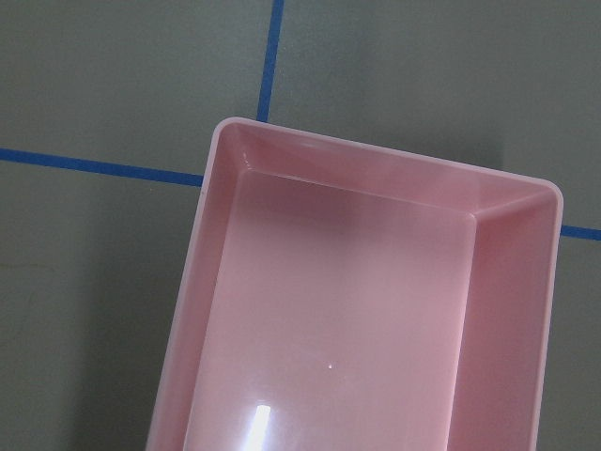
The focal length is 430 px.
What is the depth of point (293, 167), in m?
0.361
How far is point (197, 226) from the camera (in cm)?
28.0
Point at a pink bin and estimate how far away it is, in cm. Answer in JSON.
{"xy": [363, 309], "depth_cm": 38.1}
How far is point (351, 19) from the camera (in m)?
0.411
